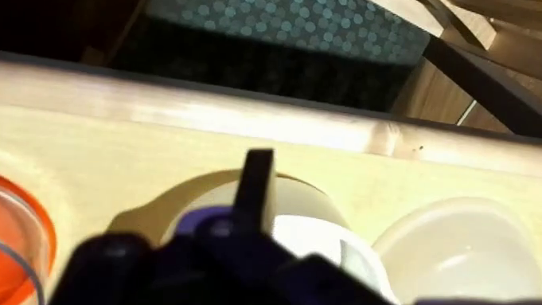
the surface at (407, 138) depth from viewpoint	21.3 inches.
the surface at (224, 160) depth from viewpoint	20.2 inches.
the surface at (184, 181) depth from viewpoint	20.4 inches.
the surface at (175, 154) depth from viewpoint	19.9 inches.
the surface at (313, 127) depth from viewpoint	20.4 inches.
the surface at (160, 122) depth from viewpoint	19.2 inches.
